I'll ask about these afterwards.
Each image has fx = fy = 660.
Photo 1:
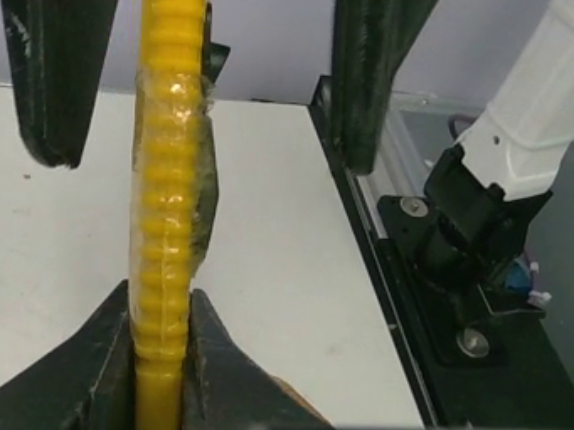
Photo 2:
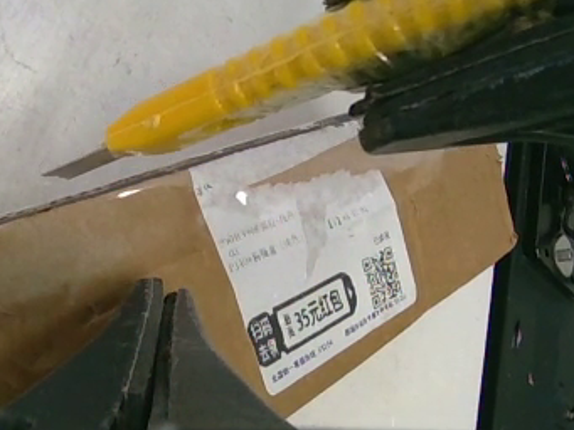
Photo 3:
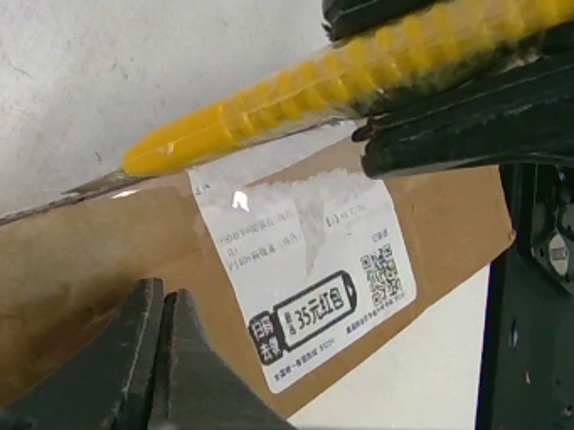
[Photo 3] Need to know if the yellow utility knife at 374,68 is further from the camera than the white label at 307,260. No.
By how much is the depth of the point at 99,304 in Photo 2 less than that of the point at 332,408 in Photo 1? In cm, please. 39.4
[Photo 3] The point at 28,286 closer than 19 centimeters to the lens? Yes.
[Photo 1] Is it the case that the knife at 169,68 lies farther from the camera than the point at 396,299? No.
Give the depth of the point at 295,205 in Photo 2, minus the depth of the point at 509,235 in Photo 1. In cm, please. -38.1
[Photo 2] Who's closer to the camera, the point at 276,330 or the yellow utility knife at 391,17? yellow utility knife at 391,17
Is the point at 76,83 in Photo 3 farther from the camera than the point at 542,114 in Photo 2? Yes.
